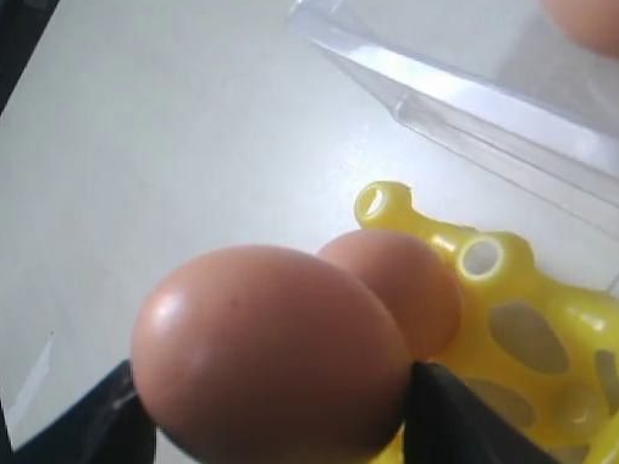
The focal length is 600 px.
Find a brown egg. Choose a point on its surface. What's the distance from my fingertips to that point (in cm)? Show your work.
Where the fingertips would meet: pixel (285, 402), depth ≈ 12.0 cm
Brown egg: pixel (271, 366), depth ≈ 8.9 cm
Forward = object depth − fingertip depth = 8.9 − 12.0 = -3.1 cm
Right of the fingertips ≈ -0.2 cm
Down from the fingertips ≈ -1.4 cm
Distance = √(forward² + right² + down²) = √((-3.1)² + (-0.2)² + (-1.4)²) = 3.4 cm
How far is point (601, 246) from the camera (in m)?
0.184
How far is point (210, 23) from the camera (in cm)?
40.1
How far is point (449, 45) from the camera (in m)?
0.249
